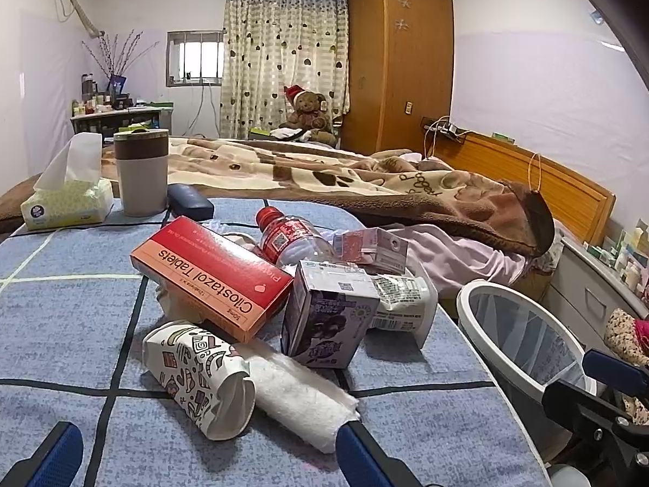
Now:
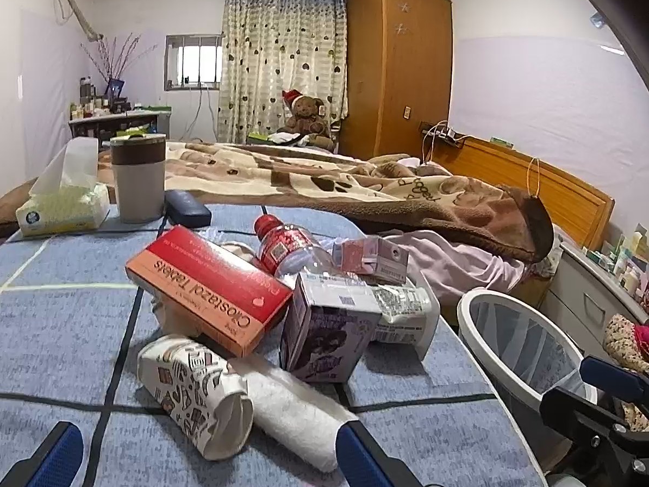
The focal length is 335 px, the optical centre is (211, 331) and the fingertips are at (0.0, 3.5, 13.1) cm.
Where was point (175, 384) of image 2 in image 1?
[179, 367]
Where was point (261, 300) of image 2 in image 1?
[263, 286]
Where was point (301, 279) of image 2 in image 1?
[301, 266]
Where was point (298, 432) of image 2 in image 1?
[299, 414]
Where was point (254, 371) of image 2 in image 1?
[256, 355]
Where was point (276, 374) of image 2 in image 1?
[278, 358]
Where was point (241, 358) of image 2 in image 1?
[243, 343]
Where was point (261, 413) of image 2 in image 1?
[263, 395]
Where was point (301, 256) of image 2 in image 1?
[302, 247]
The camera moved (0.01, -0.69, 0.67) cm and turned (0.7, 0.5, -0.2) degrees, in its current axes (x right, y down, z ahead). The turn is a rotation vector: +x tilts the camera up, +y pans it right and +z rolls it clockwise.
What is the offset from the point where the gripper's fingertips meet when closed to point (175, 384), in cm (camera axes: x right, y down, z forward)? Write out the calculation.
Same point in image 1: (179, 367)
Lens distortion: small
With the camera's turn undone = (179, 367) rotated by (-0.7, -0.5, 0.2) degrees = (176, 371)
Shift in y = 371 - 384 = -13 px
Pixels from centre = 371 - 331 = 40 px
Depth = (focal length · move down - pixels from centre · move ahead) / shift = (335 · (-0.69) - 40 · 0.67) / (-13) = (-231.15 - 26.8) / (-13) = -257.95 / (-13) = 19.8 cm
Right of the camera = (x - centre x) · depth / focal length = (175 - 211) · 19.8 / 335 = -2.1 cm
Down from the camera = (y - centre y) · depth / focal length = (384 - 331) · 19.8 / 335 = 3.1 cm
From the fingertips = (right, down, depth) - fingertips = (-2.1, 3.1, 19.8) - (0.0, 3.5, 13.1) = (-2.1, -0.4, 6.7) cm
Between the fingers? no
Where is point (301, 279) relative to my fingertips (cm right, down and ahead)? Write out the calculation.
Same point in image 1: (301, 266)
Lens distortion: small
With the camera's turn undone = (301, 266) rotated by (-0.7, -0.5, 0.2) degrees = (298, 271)
Shift in y = 271 - 279 = -8 px, too small to triangulate
Depth ≈ 20.7 cm
Right of the camera ≈ 5.8 cm
Down from the camera ≈ -3.3 cm
From the fingertips = (right, down, depth) - fingertips = (5.8, -3.3, 20.7) - (0.0, 3.5, 13.1) = (5.8, -6.8, 7.6) cm
Between the fingers? no
